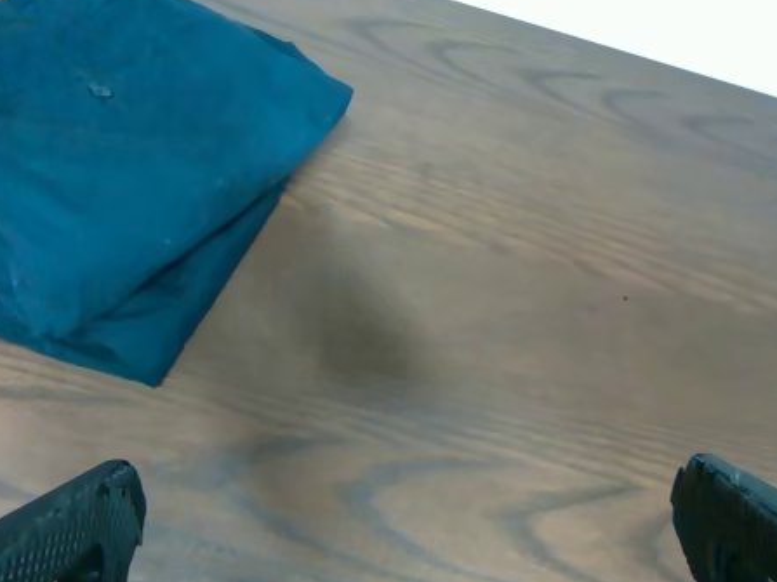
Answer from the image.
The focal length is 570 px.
[request] Tell me how to nudge the arm so it's aiming right at the cloth at pixel (x=87, y=122). Give it in cm. Answer in a sentence.
[reply] It needs 21.4 cm left and 0.7 cm up.
[request] What's the camera depth reading for the cloth at pixel (x=87, y=122), in cm? Tell me briefly.
[reply] Close to 37.0 cm.
